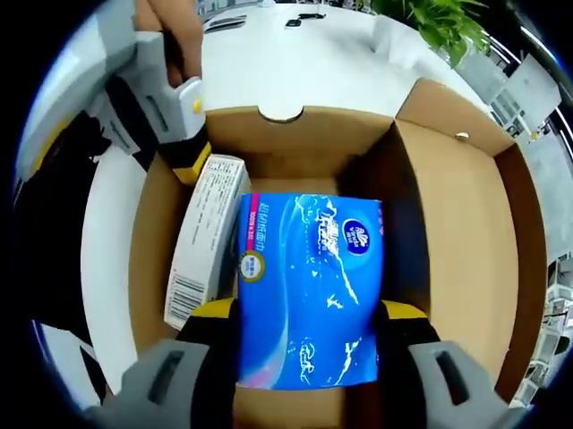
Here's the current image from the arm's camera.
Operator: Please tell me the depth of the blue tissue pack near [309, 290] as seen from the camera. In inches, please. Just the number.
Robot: 3.9
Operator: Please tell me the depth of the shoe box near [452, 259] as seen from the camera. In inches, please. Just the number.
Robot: 3.2
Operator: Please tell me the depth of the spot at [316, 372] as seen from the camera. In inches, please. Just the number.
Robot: 3.4
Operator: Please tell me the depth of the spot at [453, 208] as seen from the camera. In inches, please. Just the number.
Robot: 3.5
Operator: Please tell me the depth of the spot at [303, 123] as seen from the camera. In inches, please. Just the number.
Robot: 4.3
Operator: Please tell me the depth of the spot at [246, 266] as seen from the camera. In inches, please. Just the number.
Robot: 4.1
